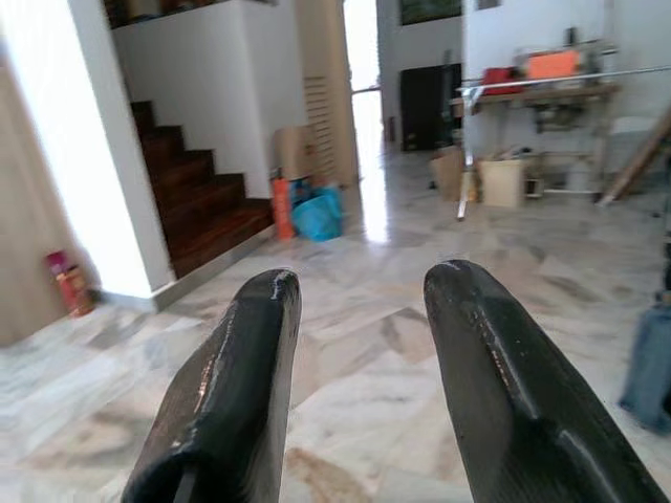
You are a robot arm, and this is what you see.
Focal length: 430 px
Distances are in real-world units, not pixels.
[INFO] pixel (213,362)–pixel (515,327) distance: 4.9 cm.
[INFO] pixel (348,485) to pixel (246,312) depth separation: 91.1 cm.
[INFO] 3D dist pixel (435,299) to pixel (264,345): 4.6 cm.
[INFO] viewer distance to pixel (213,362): 6.4 cm.
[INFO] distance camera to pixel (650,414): 97.0 cm.
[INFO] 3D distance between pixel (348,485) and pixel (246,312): 106.2 cm.
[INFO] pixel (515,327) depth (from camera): 7.0 cm.
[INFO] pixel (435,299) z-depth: 9.8 cm.
